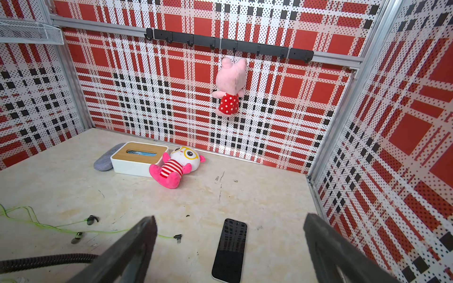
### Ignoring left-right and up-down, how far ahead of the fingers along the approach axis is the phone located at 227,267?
Around 152 mm to go.

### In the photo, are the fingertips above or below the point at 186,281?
The fingertips appear above the point at 186,281 in the photo.

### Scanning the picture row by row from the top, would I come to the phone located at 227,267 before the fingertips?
No.

